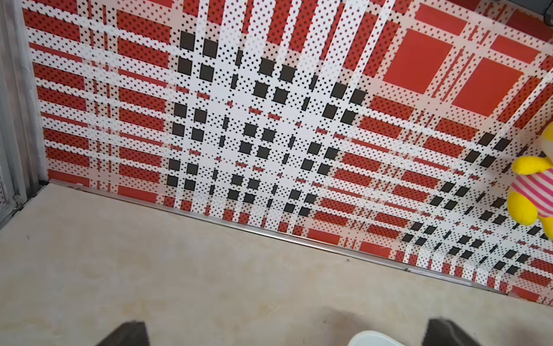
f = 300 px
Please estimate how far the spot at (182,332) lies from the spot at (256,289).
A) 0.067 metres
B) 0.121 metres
B) 0.121 metres
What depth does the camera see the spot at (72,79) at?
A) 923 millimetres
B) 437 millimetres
B) 437 millimetres
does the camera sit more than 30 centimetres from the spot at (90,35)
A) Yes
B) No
A) Yes
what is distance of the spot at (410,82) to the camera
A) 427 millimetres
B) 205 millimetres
A) 427 millimetres
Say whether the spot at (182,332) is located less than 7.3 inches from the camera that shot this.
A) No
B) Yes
A) No
